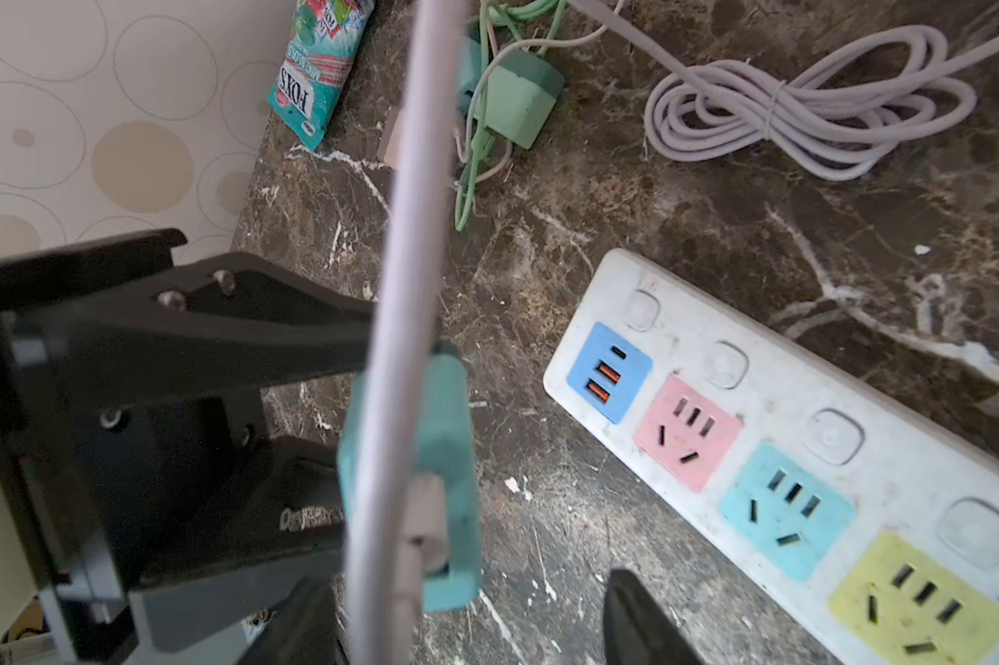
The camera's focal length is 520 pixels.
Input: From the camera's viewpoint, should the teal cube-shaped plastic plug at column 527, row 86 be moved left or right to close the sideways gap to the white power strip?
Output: right
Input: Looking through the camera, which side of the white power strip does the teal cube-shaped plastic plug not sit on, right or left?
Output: right
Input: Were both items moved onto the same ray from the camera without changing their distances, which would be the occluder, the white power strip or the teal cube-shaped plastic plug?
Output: the white power strip
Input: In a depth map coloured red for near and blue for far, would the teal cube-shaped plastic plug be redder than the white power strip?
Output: no
